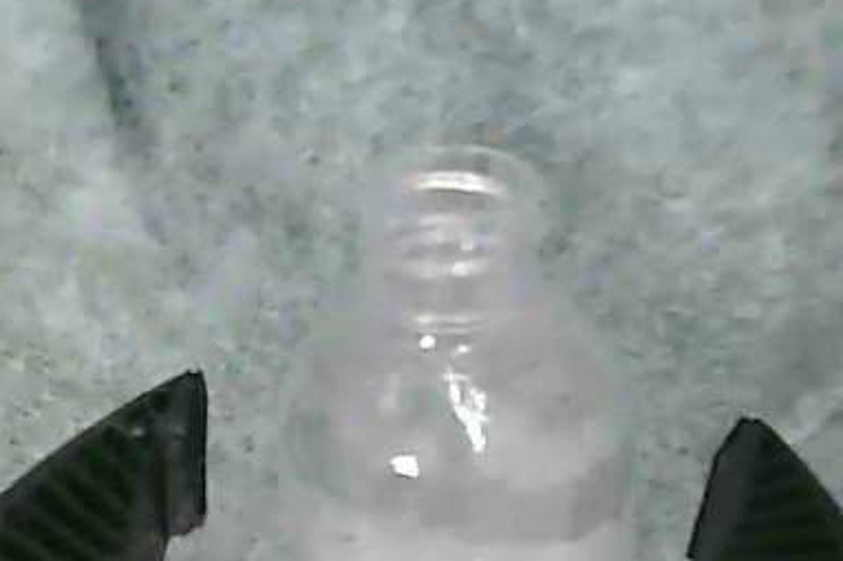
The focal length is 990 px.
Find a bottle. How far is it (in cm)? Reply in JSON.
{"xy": [457, 449], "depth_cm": 13.4}
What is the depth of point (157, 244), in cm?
13.6
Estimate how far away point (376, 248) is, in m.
0.13
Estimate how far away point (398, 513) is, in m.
0.14
